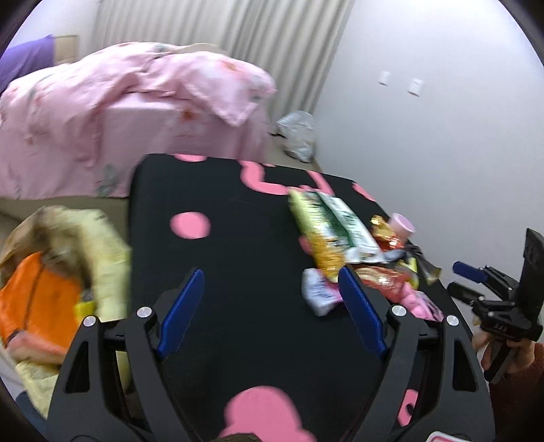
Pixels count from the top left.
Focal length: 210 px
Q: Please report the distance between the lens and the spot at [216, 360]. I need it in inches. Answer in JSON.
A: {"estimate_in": 5.2}
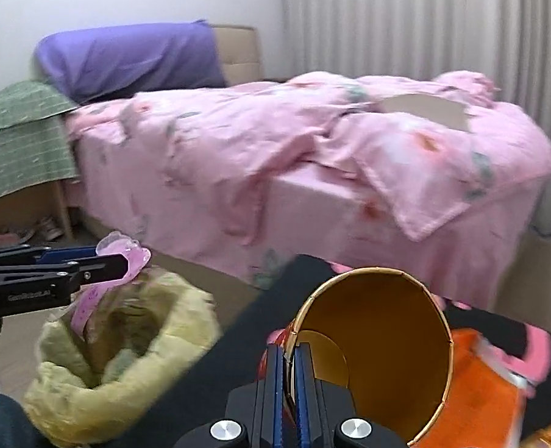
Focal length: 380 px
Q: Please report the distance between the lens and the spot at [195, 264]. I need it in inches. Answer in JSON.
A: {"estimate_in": 40.6}
